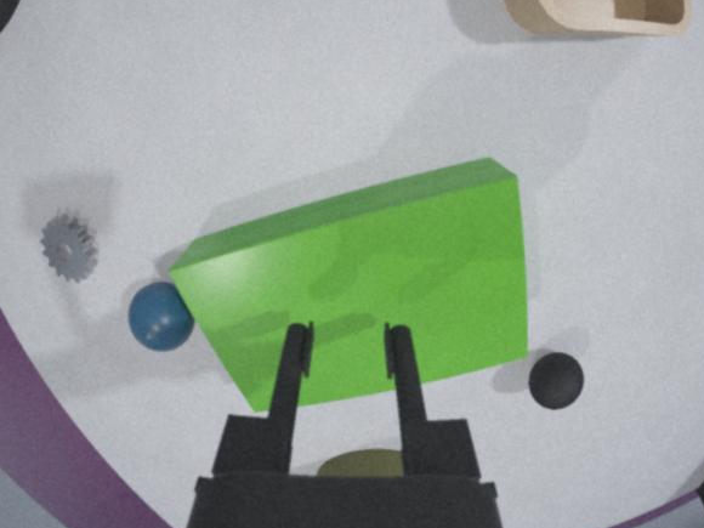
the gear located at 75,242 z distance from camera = 8 inches
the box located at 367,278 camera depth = 7 inches
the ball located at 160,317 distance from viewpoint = 7 inches
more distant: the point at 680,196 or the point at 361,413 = the point at 361,413
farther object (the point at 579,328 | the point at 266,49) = the point at 579,328
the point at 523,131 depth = 7 inches
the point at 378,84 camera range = 7 inches
